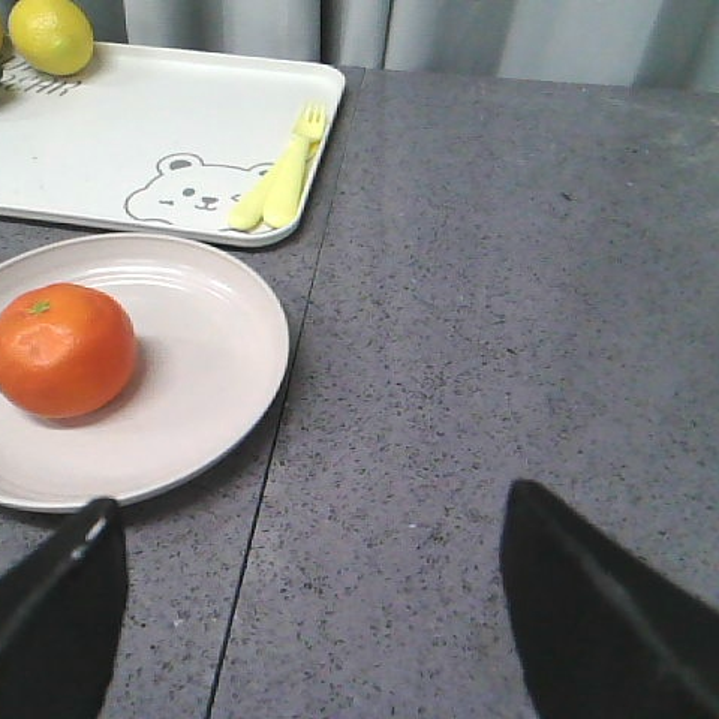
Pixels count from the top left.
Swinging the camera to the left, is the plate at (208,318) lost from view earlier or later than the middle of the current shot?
later
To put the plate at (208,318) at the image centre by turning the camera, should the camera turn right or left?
left
